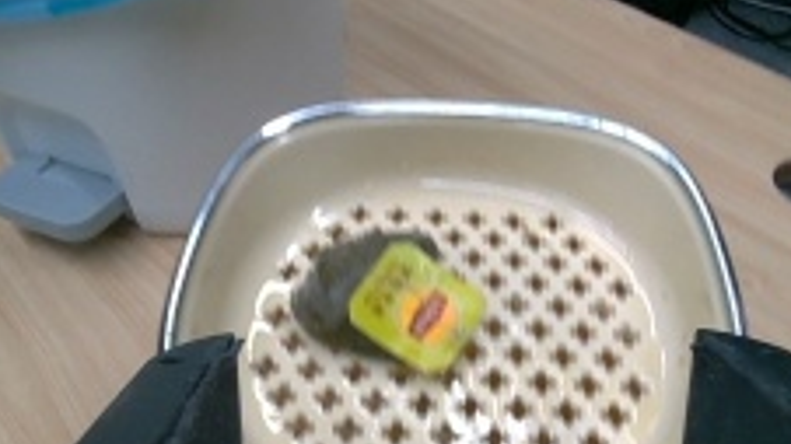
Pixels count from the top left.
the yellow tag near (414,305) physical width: 0.032 meters.
